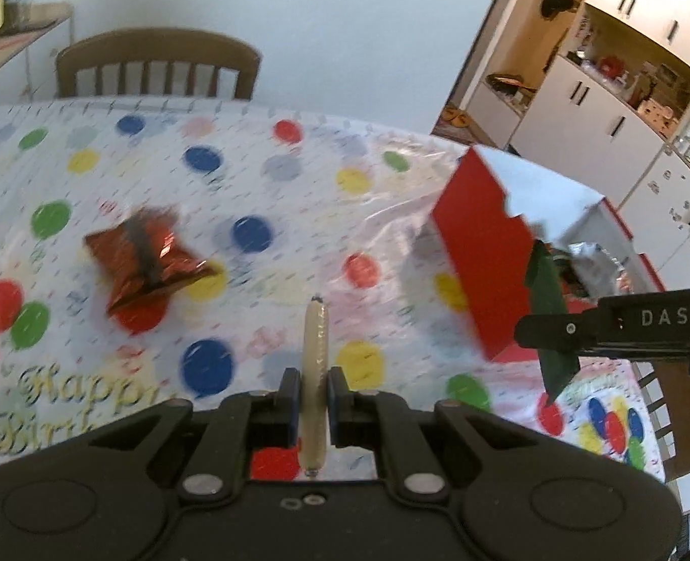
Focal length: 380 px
Which is at less depth: the surface at 63,276 or the surface at 378,184? surface at 63,276
Which is at less depth: the surface at 253,256 or the surface at 612,198? surface at 253,256
Which is at less depth: the surface at 185,255 or the surface at 239,491? surface at 239,491
